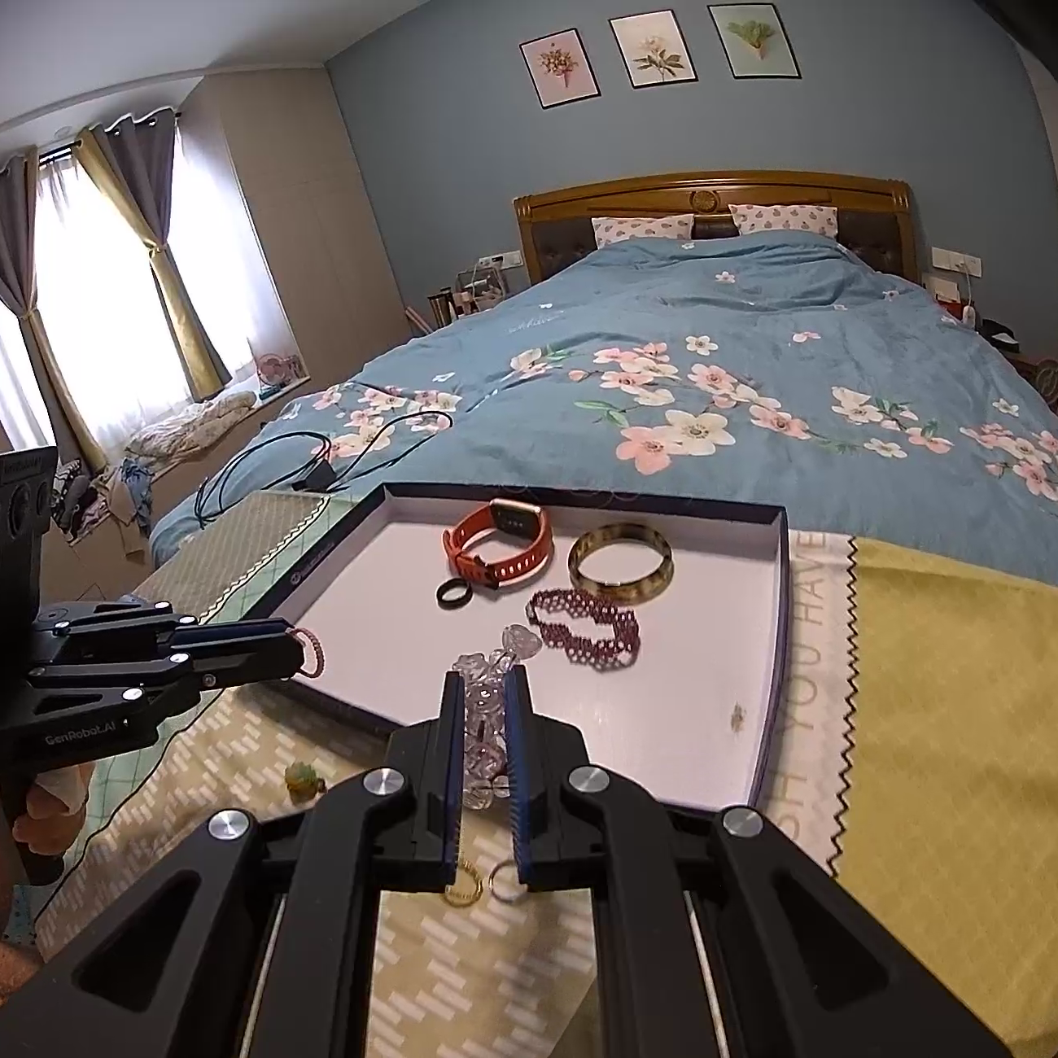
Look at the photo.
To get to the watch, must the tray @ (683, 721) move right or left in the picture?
left

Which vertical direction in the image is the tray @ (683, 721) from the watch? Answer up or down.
down

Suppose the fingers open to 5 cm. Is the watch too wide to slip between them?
Yes.

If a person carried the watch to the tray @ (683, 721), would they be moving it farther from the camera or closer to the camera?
closer

